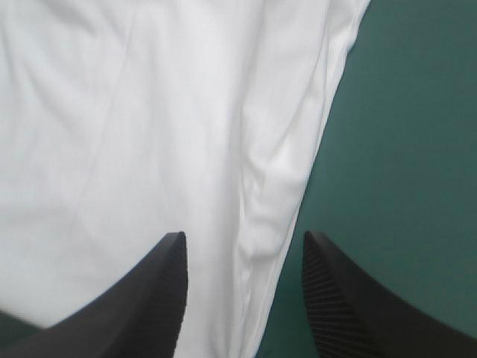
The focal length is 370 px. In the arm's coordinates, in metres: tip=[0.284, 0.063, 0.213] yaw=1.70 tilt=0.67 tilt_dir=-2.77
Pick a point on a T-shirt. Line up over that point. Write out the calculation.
T-shirt: pixel (149, 127)
Going straight down, the gripper lands at: (273, 266)
Offset right in the picture ≈ -0.096 m
Offset up in the picture ≈ 0.103 m
Picture right, in the arm's axes = (cos(yaw), sin(yaw)) = (cos(1.70), sin(1.70)) = (-0.129, 0.992)
Picture up, in the arm's axes = (-sin(yaw), cos(yaw)) = (-0.992, -0.129)
Move = offset right * picture right + offset up * picture up = -0.096 * (-0.129, 0.992) + 0.103 * (-0.992, -0.129) = (-0.090, -0.109) m
Target = tip + move = (0.284, 0.063) + (-0.090, -0.109) = (0.194, -0.046) m
Distance to move = sqrt((-0.090)^2 + (-0.109)^2) = 0.141 m
Lined up already (within 0.02 m)? 0.141 >= 0.02, so no
